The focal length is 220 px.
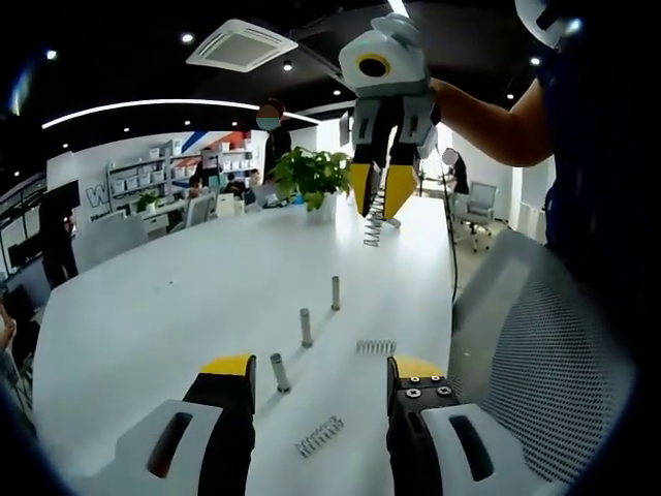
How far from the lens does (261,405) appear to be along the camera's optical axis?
18.9cm

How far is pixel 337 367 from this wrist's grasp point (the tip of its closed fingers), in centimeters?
15.1

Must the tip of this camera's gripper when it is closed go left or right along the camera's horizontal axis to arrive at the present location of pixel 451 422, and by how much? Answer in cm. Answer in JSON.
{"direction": "right", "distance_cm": 3.9}

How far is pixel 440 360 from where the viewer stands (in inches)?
9.25

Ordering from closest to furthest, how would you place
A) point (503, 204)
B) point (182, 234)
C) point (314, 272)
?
point (314, 272) → point (182, 234) → point (503, 204)

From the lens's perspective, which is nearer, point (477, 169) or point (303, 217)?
point (303, 217)

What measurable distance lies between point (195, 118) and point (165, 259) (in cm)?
565.1

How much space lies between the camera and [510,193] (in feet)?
11.62

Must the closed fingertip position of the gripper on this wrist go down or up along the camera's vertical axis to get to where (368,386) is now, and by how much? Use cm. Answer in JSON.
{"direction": "down", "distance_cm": 9.0}

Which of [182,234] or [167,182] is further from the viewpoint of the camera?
[167,182]

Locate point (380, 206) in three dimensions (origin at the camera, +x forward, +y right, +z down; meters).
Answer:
(0.176, 0.044, -0.041)

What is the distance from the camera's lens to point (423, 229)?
796 millimetres

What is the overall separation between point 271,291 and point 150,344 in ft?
0.85

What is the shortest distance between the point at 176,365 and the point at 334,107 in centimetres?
635.4

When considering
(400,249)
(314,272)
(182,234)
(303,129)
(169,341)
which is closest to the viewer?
(169,341)

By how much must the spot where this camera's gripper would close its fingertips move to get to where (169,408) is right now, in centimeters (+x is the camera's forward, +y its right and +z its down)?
(-6.8, -5.9, -0.5)

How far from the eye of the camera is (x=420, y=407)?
0.200 feet

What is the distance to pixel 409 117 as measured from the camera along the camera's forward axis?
0.526 ft

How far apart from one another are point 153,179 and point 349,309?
17.826 ft

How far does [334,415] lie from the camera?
180 millimetres

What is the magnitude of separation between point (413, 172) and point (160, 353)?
400 mm

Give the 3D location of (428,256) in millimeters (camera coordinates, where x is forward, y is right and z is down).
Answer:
(551, 274, 3)

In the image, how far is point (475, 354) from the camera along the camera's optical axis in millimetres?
212

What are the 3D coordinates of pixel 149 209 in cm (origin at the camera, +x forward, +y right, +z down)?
(244.8, -269.6, -70.5)

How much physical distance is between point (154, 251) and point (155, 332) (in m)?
0.60

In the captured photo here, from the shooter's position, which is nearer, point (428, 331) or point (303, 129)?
point (428, 331)

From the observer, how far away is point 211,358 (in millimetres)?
249
